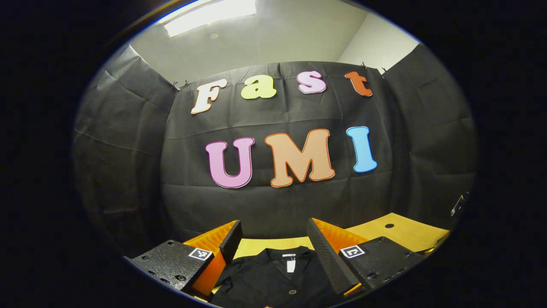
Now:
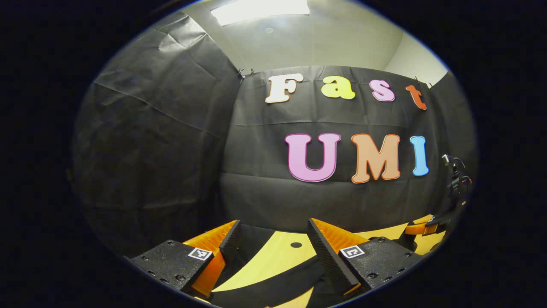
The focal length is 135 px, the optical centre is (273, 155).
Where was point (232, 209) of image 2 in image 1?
[174, 216]
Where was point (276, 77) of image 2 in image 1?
[203, 86]
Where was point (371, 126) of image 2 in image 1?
[292, 124]
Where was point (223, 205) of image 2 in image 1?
[167, 213]
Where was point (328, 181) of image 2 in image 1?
[249, 186]
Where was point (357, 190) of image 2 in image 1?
[282, 194]
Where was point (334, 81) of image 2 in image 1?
[256, 81]
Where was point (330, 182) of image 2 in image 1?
[251, 187]
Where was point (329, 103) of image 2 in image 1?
[247, 106]
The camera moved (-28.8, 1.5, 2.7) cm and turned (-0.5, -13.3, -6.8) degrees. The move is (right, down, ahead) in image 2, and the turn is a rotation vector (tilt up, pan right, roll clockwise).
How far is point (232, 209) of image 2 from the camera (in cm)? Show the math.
Match in image 1: (174, 216)
Lens distortion: too large to triangulate
Estimated depth ≈ 77.1 cm
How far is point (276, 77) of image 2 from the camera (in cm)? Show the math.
Match in image 1: (203, 86)
Lens distortion: too large to triangulate
Estimated depth ≈ 90.3 cm
